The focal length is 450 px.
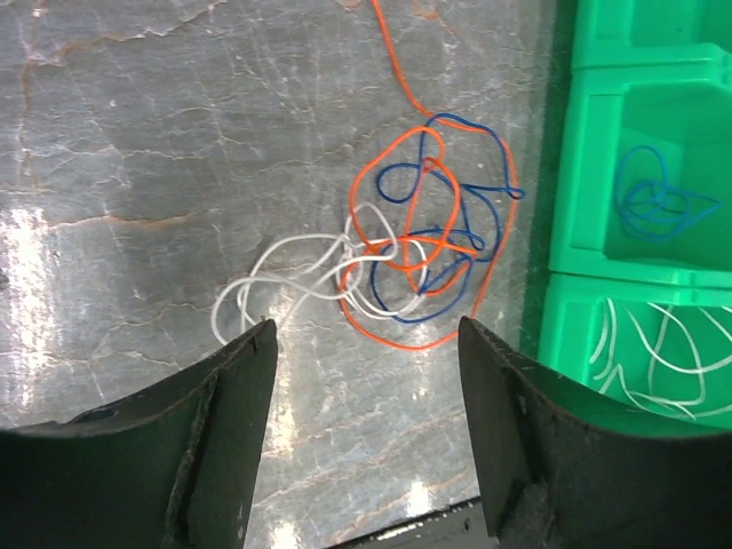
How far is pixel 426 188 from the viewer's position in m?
0.254

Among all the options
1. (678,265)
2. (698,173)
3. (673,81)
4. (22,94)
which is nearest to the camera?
(22,94)

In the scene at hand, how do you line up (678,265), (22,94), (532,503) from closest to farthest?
(532,503), (22,94), (678,265)

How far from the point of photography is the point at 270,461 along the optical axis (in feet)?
0.747

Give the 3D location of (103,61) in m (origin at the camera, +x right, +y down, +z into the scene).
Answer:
(-0.107, -0.085, 0.175)

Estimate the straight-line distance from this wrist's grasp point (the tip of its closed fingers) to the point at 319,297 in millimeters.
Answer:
86

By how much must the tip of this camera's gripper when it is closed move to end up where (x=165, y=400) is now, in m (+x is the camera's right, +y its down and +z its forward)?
(-0.037, 0.004, -0.065)

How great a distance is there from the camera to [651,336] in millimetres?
371

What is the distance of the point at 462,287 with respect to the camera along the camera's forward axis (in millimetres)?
259

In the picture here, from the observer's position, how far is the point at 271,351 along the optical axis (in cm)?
14.8

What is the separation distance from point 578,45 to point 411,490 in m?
0.286

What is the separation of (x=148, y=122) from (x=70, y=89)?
0.028 meters

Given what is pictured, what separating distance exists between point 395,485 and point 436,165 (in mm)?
190

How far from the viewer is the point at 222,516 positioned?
98 millimetres

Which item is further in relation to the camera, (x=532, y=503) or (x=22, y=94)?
(x=22, y=94)

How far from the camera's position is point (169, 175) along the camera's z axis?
19.1cm

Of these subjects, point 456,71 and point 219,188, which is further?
point 456,71

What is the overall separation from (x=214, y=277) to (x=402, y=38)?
15.7 cm

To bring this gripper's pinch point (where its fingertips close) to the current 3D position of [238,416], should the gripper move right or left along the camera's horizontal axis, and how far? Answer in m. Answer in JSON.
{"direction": "left", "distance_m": 0.031}

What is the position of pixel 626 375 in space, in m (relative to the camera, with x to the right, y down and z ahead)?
(0.205, 0.081, 0.360)

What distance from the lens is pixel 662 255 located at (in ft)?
1.206

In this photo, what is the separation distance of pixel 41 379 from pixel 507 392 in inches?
7.10

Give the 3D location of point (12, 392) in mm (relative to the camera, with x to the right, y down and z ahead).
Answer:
(-141, 46, 173)

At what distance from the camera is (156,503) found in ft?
0.225

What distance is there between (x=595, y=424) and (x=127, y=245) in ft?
0.607

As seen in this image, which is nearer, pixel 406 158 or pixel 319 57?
pixel 319 57

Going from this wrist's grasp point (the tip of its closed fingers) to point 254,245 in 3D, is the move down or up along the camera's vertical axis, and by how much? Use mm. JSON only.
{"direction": "up", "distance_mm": 34}
